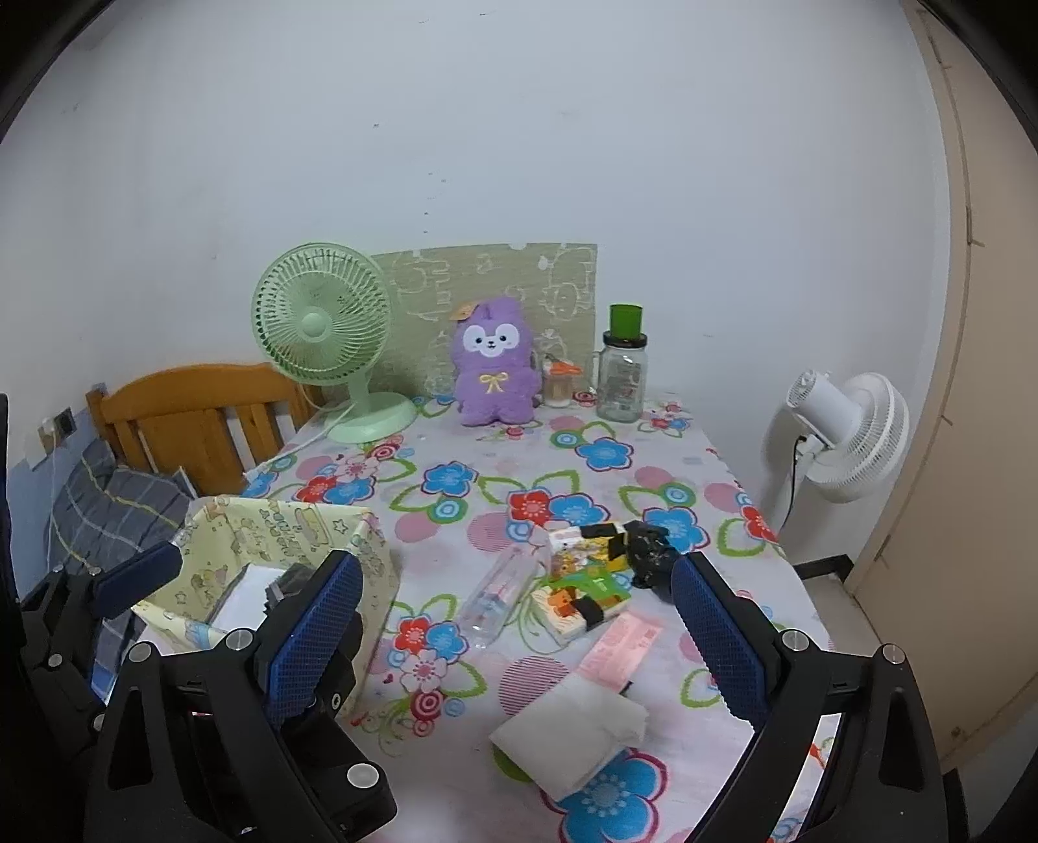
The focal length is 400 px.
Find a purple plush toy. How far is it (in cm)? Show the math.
Pixel: (497, 364)
Opposite edges: (456, 365), (533, 358)
Apparent size = sqrt((533 - 456)**2 + (365 - 358)**2) = 77 px
Real size ~ 12.7 cm
Depth = focal length * real size / apparent size = 400 * 12.7 / 77 = 66.0 cm
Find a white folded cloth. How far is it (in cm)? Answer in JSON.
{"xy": [571, 733], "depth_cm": 21.4}
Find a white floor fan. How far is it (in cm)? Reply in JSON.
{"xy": [844, 441], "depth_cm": 59.2}
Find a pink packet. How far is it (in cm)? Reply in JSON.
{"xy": [620, 649], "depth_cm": 28.0}
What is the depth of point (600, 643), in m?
0.288
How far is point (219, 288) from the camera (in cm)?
64.1
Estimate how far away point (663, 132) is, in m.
0.516
